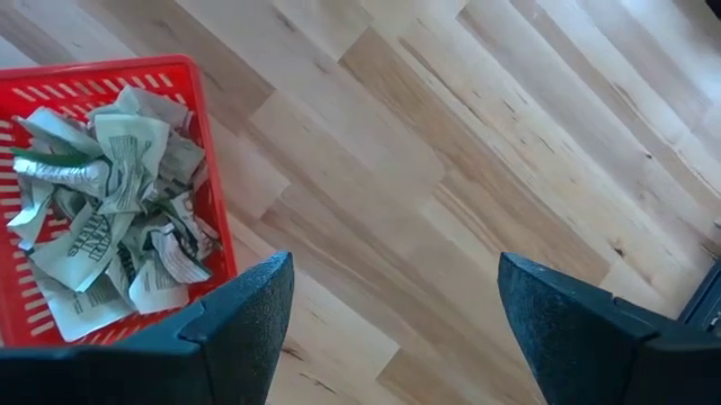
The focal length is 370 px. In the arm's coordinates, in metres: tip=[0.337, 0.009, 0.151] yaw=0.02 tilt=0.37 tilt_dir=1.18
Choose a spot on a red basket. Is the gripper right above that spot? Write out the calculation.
Red basket: at (71, 88)
Spot straight below the gripper: (345, 225)
Offset right in the image ~ -0.152 m
Offset up in the image ~ 0.079 m
Image right, in the arm's axes = (cos(yaw), sin(yaw)) = (cos(0.02), sin(0.02)) = (1.000, 0.020)
Image up, in the arm's axes = (-sin(yaw), cos(yaw)) = (-0.020, 1.000)
Move = offset right * image right + offset up * image up = -0.152 * (1.000, 0.020) + 0.079 * (-0.020, 1.000) = (-0.154, 0.076) m
Target = tip + move = (0.337, 0.009) + (-0.154, 0.076) = (0.183, 0.085) m
Length of the move = sqrt((-0.154)**2 + 0.076**2) = 0.172 m
Lined up (within 0.02 m)? 0.172 >= 0.02, so no
